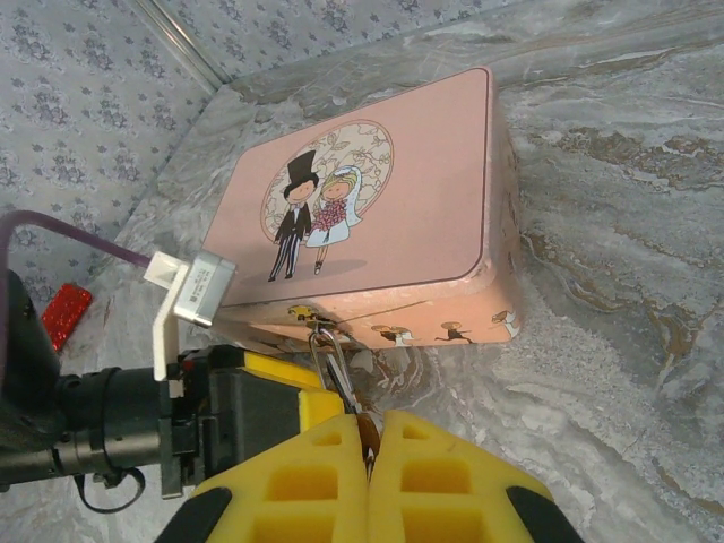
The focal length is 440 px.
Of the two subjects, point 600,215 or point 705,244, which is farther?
point 600,215

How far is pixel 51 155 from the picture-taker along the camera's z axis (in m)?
0.637

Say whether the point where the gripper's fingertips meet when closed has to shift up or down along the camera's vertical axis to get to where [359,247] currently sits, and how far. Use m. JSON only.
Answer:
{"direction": "up", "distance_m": 0.050}

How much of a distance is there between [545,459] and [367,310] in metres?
0.129

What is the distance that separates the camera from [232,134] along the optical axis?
66.0cm

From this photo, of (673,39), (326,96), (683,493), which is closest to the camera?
(683,493)

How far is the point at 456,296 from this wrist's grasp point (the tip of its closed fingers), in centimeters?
15.3

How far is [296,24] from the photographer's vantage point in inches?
24.92

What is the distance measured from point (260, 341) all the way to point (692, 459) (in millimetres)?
276

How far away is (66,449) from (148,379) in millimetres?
47

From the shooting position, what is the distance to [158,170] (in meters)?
0.766

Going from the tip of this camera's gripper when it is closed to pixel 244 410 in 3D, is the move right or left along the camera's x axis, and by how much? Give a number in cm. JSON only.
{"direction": "left", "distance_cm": 6.1}

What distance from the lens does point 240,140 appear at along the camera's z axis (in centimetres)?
63.5

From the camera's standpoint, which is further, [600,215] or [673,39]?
[673,39]

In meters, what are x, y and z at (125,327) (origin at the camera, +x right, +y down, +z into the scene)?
(-0.287, 0.068, 0.526)

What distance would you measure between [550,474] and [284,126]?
0.510 meters

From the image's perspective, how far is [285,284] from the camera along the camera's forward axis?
0.286m

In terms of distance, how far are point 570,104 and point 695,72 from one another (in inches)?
3.26

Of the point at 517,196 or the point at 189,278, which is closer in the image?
the point at 189,278

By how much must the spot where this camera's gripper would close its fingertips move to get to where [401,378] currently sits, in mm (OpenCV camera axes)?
(25, 40, 217)

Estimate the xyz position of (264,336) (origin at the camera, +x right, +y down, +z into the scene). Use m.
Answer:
(-0.075, 0.049, 0.333)

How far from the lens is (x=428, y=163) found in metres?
0.277

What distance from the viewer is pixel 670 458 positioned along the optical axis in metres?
0.214

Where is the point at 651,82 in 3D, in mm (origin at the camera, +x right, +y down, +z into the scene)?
(218, -144, 333)

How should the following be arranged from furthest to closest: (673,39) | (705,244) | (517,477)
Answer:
(673,39) > (705,244) > (517,477)

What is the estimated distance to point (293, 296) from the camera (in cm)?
27.7

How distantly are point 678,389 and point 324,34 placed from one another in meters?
0.605
